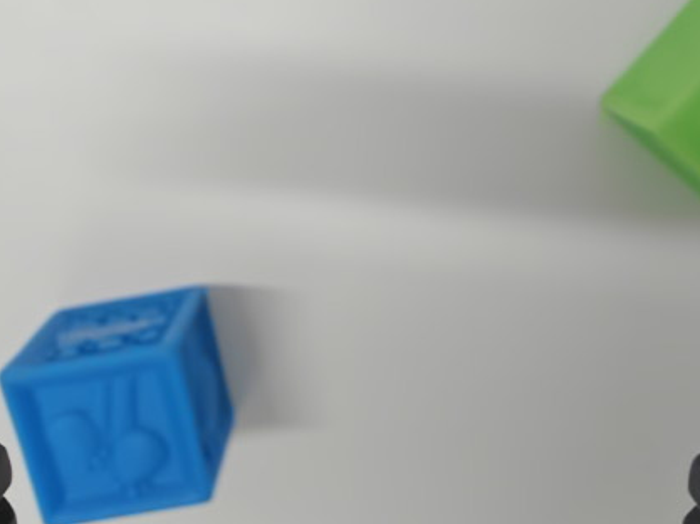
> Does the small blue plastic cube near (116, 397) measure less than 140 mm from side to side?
Yes.
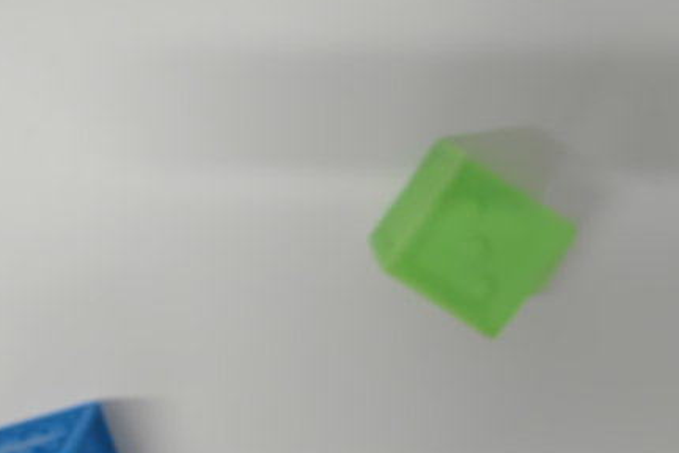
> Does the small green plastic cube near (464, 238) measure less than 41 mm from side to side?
No.
